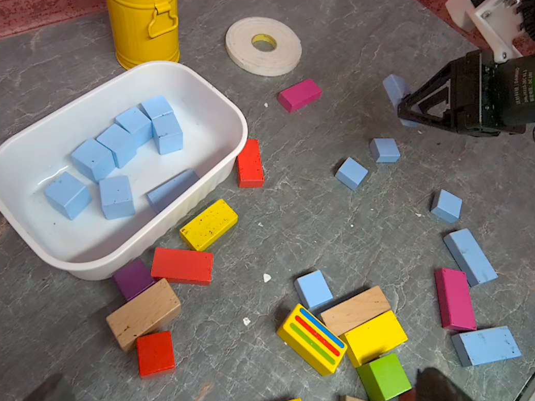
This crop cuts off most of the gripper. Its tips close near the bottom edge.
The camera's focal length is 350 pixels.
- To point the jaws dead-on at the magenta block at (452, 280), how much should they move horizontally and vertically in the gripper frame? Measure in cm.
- Right 23.0 cm; down 16.8 cm.
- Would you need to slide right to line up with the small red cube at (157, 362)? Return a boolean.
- False
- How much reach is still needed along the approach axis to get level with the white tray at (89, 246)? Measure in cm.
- Roughly 23.5 cm.
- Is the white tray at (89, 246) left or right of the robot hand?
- Left.
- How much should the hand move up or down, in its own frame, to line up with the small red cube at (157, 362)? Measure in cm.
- Down 16.5 cm.
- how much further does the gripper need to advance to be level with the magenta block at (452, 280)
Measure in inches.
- Roughly 9.3 in.
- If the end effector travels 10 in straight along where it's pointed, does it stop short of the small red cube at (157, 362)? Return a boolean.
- False
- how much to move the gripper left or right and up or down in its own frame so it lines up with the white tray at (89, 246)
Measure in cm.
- Left 16.1 cm; down 12.3 cm.
